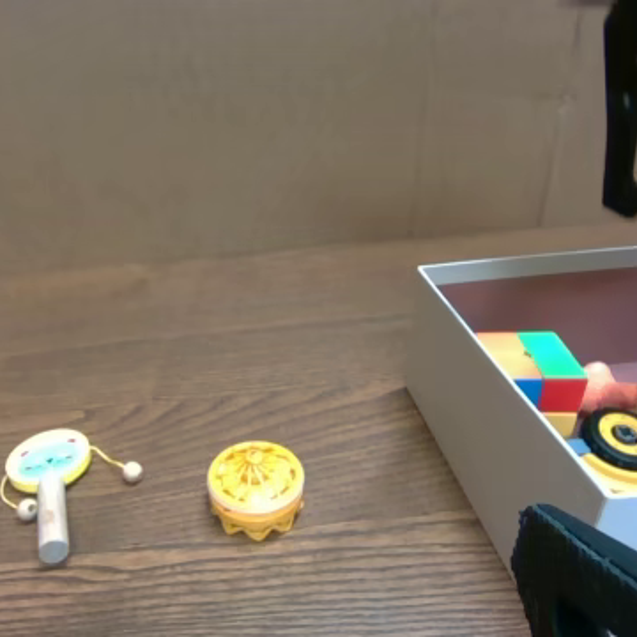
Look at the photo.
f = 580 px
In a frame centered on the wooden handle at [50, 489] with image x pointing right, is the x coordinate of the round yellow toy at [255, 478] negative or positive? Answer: positive
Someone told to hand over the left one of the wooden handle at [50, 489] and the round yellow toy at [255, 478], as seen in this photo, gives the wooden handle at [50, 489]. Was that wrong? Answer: no
